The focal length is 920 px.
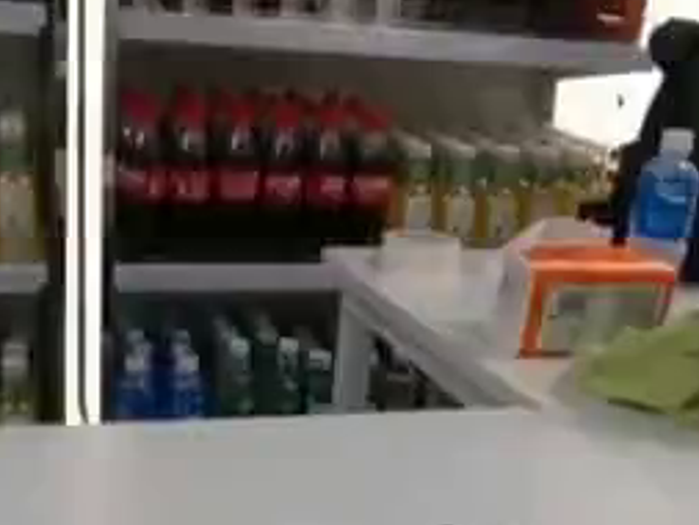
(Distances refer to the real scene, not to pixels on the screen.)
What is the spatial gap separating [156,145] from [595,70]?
84.7 centimetres

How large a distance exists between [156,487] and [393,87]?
1352 millimetres

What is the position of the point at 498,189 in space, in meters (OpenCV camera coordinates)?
(0.233, -0.113, 1.528)

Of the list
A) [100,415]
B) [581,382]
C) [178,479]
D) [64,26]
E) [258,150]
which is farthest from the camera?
[258,150]

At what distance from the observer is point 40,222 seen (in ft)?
4.243

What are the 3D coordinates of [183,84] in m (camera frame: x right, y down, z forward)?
(-0.296, -0.310, 1.627)

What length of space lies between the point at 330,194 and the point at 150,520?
975 mm

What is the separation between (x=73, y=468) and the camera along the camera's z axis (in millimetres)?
535

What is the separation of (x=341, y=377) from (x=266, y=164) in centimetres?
34.6

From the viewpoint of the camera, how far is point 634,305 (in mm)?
884

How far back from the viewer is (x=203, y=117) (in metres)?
1.377

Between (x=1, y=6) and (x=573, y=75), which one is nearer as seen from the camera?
(x=1, y=6)

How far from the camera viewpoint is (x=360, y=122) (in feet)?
4.860

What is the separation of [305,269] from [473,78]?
634 millimetres

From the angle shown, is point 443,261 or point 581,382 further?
point 443,261

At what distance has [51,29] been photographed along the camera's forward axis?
1155 mm

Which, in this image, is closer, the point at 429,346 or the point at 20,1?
the point at 429,346

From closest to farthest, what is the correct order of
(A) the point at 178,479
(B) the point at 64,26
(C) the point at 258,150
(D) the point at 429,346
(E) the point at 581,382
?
1. (A) the point at 178,479
2. (E) the point at 581,382
3. (D) the point at 429,346
4. (B) the point at 64,26
5. (C) the point at 258,150

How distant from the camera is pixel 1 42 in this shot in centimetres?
156.0

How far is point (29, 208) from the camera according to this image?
1.280 m

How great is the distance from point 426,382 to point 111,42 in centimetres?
73.6

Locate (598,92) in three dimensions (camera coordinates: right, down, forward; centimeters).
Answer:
(44.2, -30.1, 175.9)

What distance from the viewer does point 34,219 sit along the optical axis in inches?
50.69
